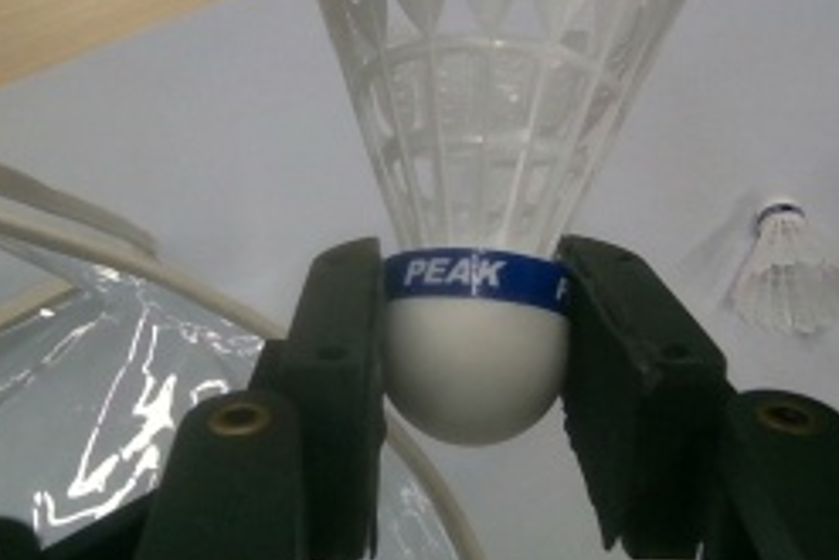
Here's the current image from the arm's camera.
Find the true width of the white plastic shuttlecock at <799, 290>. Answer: 5.6 centimetres
